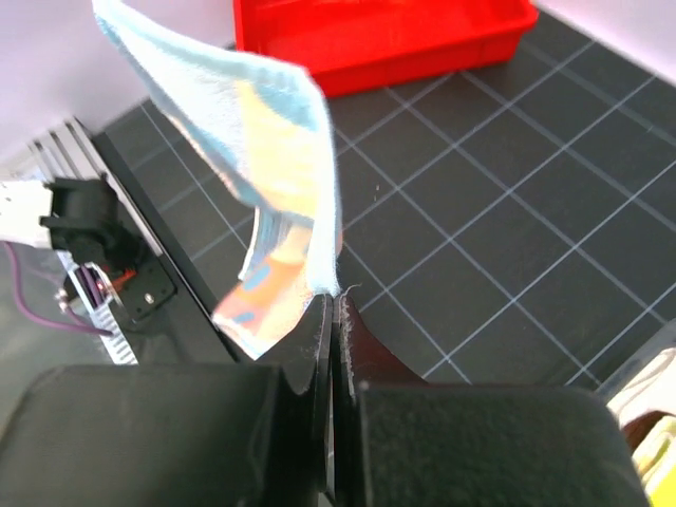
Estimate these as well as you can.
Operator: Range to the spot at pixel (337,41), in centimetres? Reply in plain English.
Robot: The spot at pixel (337,41) has a depth from the camera of 71.6 cm.
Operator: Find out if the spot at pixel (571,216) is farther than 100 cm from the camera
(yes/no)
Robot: no
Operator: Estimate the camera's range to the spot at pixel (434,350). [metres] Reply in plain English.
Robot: The distance from the camera to the spot at pixel (434,350) is 0.491 m.
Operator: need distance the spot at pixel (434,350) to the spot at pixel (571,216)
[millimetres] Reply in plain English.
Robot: The distance separating the spot at pixel (434,350) and the spot at pixel (571,216) is roughly 253 mm.
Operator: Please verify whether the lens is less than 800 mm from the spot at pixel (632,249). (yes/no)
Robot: yes
